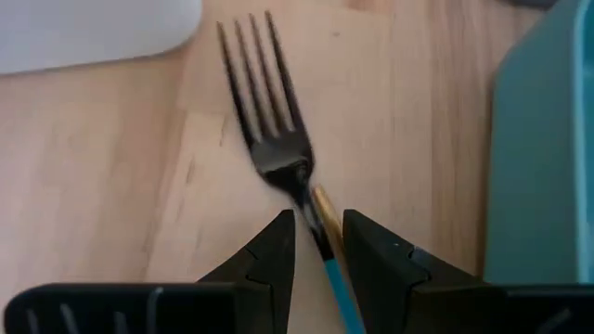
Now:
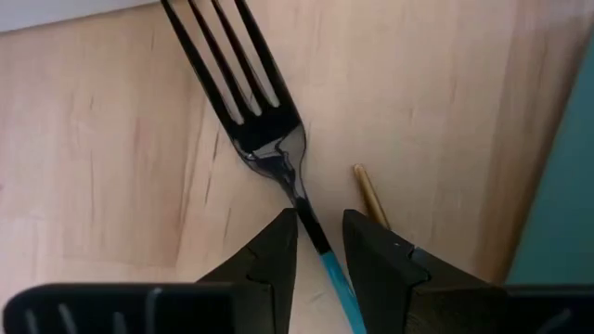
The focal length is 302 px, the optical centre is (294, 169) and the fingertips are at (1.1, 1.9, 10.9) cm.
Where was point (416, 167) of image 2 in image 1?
[369, 190]
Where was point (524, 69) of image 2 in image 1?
[445, 115]
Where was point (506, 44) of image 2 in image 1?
[428, 95]
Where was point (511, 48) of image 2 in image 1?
[433, 99]
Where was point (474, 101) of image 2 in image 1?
[411, 138]
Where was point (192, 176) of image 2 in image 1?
[165, 201]
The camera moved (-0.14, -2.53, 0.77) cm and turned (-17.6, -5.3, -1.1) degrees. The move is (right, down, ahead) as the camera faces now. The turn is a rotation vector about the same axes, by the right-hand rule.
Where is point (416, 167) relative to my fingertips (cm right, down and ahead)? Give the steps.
Match in image 1: (369, 190)
Lens distortion: small
Corrected for the turn = (369, 190) rotated by (17.6, 5.3, 1.1) degrees = (403, 97)
Shift in y = 97 - 167 = -70 px
Pixels from centre = 97 - 169 = -72 px
Depth = (focal length * move down - pixels from centre * move ahead) / shift = (302 * (-2.53) - (-72) * 0.77) / (-70) = (-764.06 - (-55.44)) / (-70) = -708.62 / (-70) = 10.1 cm
Right of the camera = (x - centre x) * depth / focal length = (416 - 294) * 10.1 / 302 = 4.1 cm
Down from the camera = (y - centre y) * depth / focal length = (167 - 169) * 10.1 / 302 = -0.1 cm
Offset = (right, down, depth) - fingertips = (4.1, -0.1, 10.1) - (1.1, 1.9, 10.9) = (3.0, -2.0, -0.8) cm
If I closed now, would that point be between the fingertips? no
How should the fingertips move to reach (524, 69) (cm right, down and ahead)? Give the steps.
Match in image 1: (445, 115)
Lens distortion: small
Corrected for the turn = (445, 115) rotated by (17.6, 5.3, 1.1) degrees = (504, 8)
Shift in y = 8 - 69 = -61 px
Pixels from centre = 8 - 169 = -161 px
Depth = (focal length * move down - pixels from centre * move ahead) / shift = (302 * (-2.53) - (-161) * 0.77) / (-61) = (-764.06 - (-123.97)) / (-61) = -640.09 / (-61) = 10.5 cm
Right of the camera = (x - centre x) * depth / focal length = (524 - 294) * 10.5 / 302 = 8.0 cm
Down from the camera = (y - centre y) * depth / focal length = (69 - 169) * 10.5 / 302 = -3.5 cm
Offset = (right, down, depth) - fingertips = (8.0, -3.5, 10.5) - (1.1, 1.9, 10.9) = (6.9, -5.4, -0.4) cm
If I closed now, would that point be between the fingertips? no
